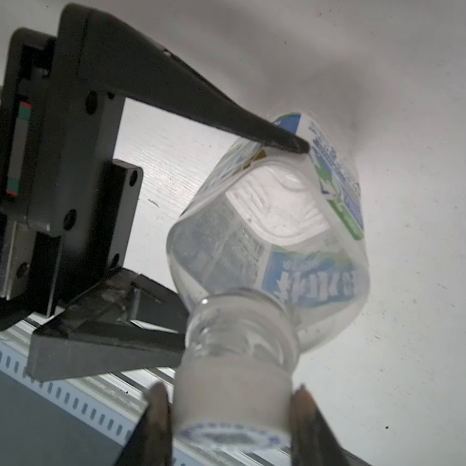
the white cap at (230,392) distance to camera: 8.1 centimeters.
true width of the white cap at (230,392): 2.6 centimeters.
